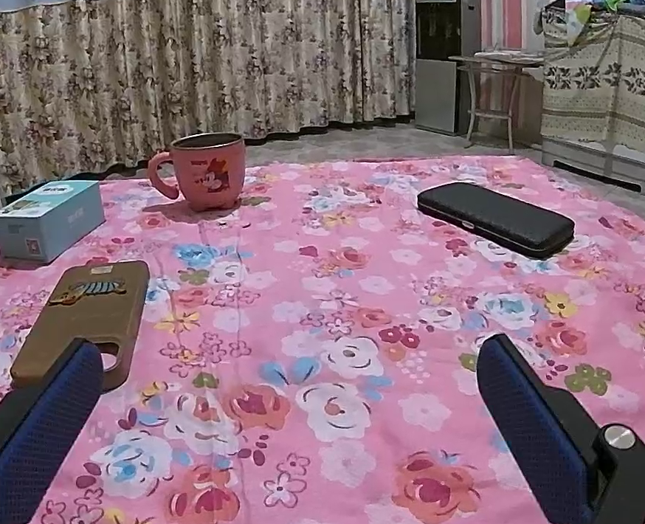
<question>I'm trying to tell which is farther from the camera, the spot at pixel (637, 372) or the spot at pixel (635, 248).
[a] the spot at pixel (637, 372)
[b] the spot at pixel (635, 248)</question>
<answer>[b] the spot at pixel (635, 248)</answer>
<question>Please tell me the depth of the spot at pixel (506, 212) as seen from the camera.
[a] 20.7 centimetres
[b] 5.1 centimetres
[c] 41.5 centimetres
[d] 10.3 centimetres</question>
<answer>[c] 41.5 centimetres</answer>
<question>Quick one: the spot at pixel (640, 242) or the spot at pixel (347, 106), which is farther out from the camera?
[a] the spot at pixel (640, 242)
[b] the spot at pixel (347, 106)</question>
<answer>[b] the spot at pixel (347, 106)</answer>
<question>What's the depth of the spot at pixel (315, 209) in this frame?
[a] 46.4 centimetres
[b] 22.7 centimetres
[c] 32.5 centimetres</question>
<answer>[a] 46.4 centimetres</answer>
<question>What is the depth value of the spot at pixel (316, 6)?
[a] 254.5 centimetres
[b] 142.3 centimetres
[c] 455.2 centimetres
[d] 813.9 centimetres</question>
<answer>[a] 254.5 centimetres</answer>
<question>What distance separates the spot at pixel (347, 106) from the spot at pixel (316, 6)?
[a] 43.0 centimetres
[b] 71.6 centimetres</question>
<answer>[b] 71.6 centimetres</answer>
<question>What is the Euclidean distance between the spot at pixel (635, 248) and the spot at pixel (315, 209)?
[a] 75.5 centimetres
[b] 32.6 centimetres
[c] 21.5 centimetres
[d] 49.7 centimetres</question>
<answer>[b] 32.6 centimetres</answer>
